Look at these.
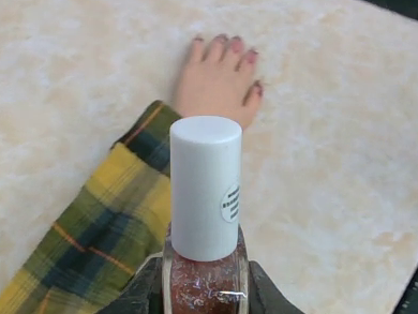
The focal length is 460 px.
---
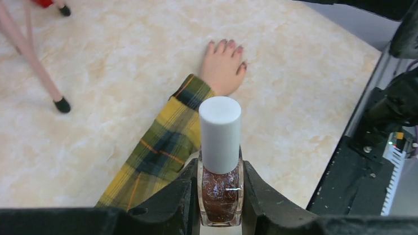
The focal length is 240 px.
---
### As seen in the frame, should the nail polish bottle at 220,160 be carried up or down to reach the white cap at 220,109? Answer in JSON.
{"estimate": "up"}

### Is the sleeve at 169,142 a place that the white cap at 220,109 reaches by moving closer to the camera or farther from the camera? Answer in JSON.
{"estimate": "farther"}

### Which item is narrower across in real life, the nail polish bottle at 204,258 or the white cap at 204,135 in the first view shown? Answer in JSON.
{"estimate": "white cap"}

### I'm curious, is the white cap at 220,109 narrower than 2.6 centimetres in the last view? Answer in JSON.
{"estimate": true}

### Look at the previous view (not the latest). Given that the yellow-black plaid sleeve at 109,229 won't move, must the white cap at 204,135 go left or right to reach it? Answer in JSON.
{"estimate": "left"}

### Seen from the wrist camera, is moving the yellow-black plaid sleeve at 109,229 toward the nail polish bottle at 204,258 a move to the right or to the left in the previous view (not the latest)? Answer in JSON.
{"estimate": "right"}

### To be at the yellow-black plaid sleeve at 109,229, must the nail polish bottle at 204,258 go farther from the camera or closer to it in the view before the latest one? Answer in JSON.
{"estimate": "farther"}

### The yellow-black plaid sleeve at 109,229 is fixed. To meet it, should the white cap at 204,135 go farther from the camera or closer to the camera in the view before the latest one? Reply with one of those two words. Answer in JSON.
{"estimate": "farther"}

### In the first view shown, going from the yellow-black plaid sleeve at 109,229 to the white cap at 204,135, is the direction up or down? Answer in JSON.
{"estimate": "up"}

